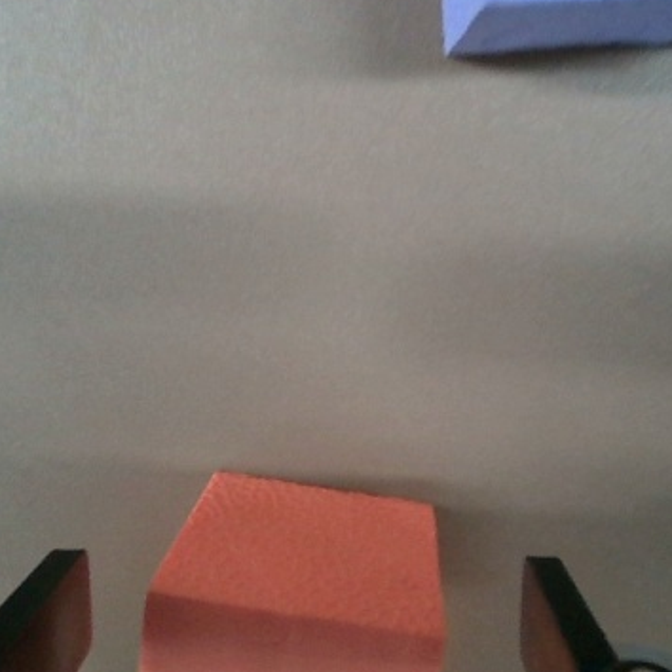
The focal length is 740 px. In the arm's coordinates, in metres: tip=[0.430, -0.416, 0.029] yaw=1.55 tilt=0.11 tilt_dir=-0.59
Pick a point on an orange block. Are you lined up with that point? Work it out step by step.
Orange block: at (295, 646)
Going straight down, the gripper lands at: (307, 591)
Offset right in the image ≈ 0.001 m
Offset up in the image ≈ 0.002 m
Image right, in the arm's axes = (cos(yaw), sin(yaw)) = (cos(1.55), sin(1.55)) = (0.021, 1.000)
Image up, in the arm's axes = (-sin(yaw), cos(yaw)) = (-1.000, 0.021)
Move = offset right · image right + offset up · image up = 0.001 · (0.021, 1.000) + 0.002 · (-1.000, 0.021) = (-0.002, 0.001) m
Target = tip + move = (0.430, -0.416) + (-0.002, 0.001) = (0.428, -0.415) m
Distance to move = √((-0.002)² + 0.001²) = 0.002 m
Lined up (within 0.02 m)? 0.002 < 0.02, so yes
